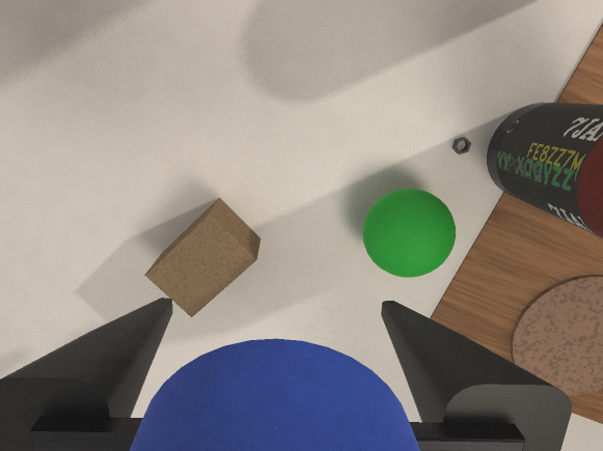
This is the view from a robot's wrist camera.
Aligning the fingers with the coaster @ x=564, y=335, as seen in the wrist camera, takes a vertical move of 9 cm down.
For alignment with the nut @ x=466, y=145, the direction of travel is right.
From the hand's current position, the ball @ x=409, y=232 is to the right.
The Euclidean distance from the gripper fingertips to the box @ x=206, y=258 is 12 cm.
The z-distance from the camera to the ball @ x=409, y=232 is 26 cm.
Of the point at x=259, y=104 and the point at x=80, y=51, the fingers are closer to the point at x=259, y=104.
To line the gripper up with the coaster @ x=564, y=335, it needs to move 21 cm right.
